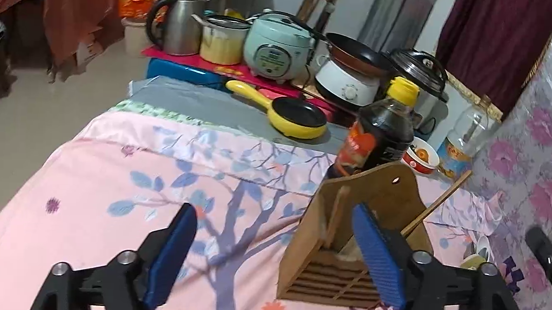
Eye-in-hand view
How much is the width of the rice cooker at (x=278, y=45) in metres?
0.214
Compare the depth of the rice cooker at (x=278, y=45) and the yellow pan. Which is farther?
rice cooker
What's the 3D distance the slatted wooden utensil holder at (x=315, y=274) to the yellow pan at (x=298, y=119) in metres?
0.414
